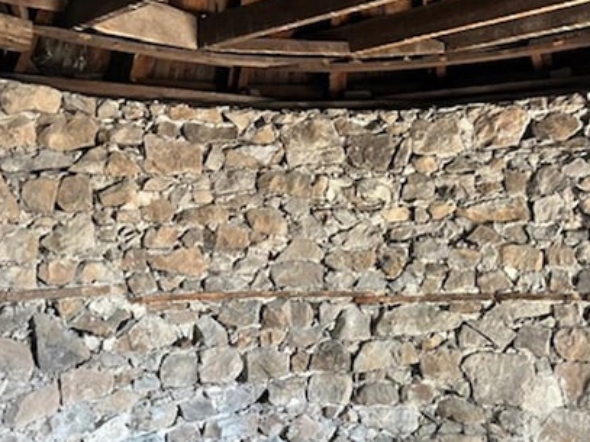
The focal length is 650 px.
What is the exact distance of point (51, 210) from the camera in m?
3.17

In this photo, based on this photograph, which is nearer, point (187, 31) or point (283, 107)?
point (187, 31)

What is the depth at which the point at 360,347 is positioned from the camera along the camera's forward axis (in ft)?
12.2

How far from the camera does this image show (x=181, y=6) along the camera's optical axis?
3.17 metres

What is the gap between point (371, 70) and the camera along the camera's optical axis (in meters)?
3.59

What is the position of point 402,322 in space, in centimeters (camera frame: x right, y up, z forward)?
(61, -58, 367)

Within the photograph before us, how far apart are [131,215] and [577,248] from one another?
232 centimetres

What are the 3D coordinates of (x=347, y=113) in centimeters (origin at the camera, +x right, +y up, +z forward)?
(30, 62, 376)

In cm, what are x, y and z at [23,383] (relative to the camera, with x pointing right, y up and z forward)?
(-125, -75, 303)

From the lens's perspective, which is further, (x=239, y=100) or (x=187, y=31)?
(x=239, y=100)

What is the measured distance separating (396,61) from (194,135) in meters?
1.17

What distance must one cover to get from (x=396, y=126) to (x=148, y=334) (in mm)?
1789

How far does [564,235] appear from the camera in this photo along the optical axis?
11.0ft

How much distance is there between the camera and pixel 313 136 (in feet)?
12.2

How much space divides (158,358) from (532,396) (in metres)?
1.99

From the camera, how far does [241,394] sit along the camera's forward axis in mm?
3647

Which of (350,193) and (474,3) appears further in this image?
(350,193)

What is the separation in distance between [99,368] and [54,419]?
31cm

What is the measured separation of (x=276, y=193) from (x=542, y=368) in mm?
1724

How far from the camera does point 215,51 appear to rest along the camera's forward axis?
3324 millimetres

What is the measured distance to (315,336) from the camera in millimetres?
3729
